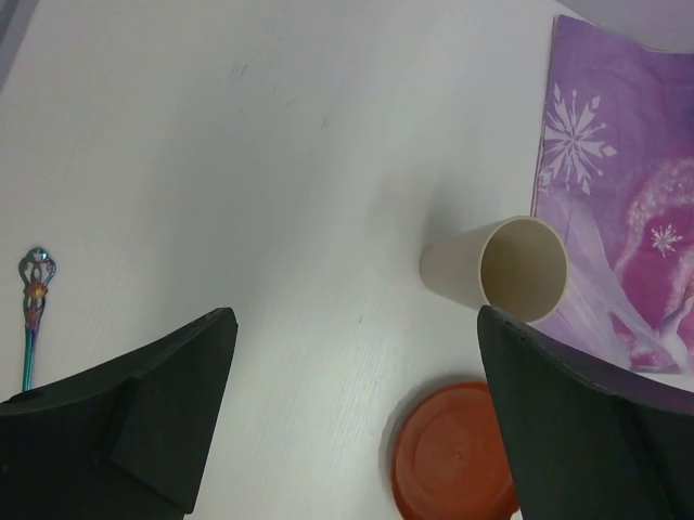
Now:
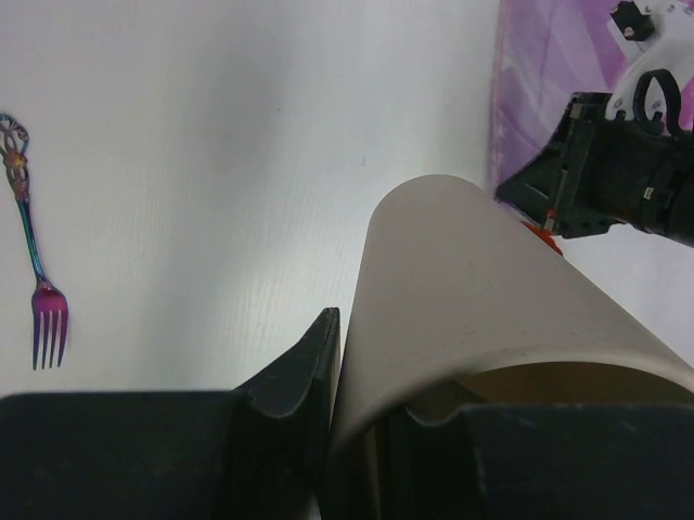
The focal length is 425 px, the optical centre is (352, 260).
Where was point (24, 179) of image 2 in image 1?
[39, 308]
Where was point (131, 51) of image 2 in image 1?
[171, 206]
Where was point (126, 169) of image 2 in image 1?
[141, 308]
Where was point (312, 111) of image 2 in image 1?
[322, 272]
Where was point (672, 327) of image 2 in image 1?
hidden
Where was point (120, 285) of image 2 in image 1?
hidden
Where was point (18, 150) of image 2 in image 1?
[42, 280]
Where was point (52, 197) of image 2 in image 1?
[62, 328]
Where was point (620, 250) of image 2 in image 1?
hidden
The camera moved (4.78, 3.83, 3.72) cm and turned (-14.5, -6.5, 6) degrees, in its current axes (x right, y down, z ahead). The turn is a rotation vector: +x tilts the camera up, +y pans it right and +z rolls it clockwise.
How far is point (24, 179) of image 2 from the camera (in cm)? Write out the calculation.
Same point in image 1: (39, 308)
Lens distortion: small
Without the rotation = (39, 308) rotated by (14.5, 6.5, -6) degrees = (110, 228)
Disparity in x = 110 - 24 = 86 px
Pixels from centre = 110 - 352 = -242 px
Depth = (focal length × move right - pixels from centre × move ahead) / disparity = (425 × 4.78 - (-242) × 3.72) / 86 = (2031.5 - (-900.24)) / 86 = 2931.74 / 86 = 34.1 cm
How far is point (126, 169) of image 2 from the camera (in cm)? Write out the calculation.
Same point in image 1: (141, 308)
Lens distortion: small
Without the rotation = (141, 308) rotated by (14.5, 6.5, -6) degrees = (199, 219)
Disparity in x = 199 - 126 = 73 px
Pixels from centre = 199 - 352 = -153 px
Depth = (focal length × move right - pixels from centre × move ahead) / disparity = (425 × 4.78 - (-153) × 3.72) / 73 = (2031.5 - (-569.16)) / 73 = 2600.66 / 73 = 35.6 cm
